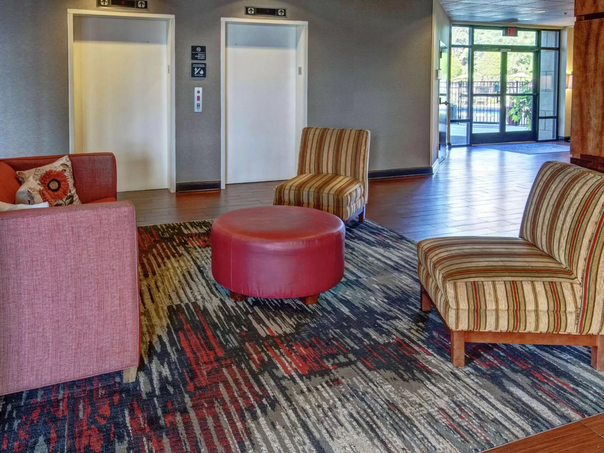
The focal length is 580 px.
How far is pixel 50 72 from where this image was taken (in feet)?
21.7

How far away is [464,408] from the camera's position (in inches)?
97.3

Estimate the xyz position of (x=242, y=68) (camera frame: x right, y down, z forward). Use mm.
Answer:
(-817, -2161, 7938)

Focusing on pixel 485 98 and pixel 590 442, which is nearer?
pixel 590 442

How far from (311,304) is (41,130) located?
4585mm

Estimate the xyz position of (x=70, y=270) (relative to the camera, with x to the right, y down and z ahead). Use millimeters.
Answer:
(-964, 182, 2403)

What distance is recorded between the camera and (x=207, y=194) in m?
7.51

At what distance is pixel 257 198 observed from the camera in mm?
7138

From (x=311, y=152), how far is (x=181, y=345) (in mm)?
3411

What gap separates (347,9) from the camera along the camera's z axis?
26.5ft

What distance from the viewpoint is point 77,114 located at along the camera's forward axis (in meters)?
7.04

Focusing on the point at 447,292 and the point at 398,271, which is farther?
the point at 398,271

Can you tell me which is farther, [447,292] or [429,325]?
[429,325]

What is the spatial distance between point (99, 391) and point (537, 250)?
2.29 metres

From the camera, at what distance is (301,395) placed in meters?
2.58

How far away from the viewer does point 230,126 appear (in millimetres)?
8050

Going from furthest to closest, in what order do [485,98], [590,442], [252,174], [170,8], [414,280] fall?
1. [485,98]
2. [252,174]
3. [170,8]
4. [414,280]
5. [590,442]

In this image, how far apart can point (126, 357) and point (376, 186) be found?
19.4 ft

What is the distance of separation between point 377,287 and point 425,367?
1190 mm

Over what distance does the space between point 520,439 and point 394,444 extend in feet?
1.61

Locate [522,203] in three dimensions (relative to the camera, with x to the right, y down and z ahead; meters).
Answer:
(2.57, -0.26, 6.77)

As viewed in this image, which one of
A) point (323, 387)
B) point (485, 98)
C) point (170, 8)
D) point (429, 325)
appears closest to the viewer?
point (323, 387)

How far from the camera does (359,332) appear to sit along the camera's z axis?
326 centimetres
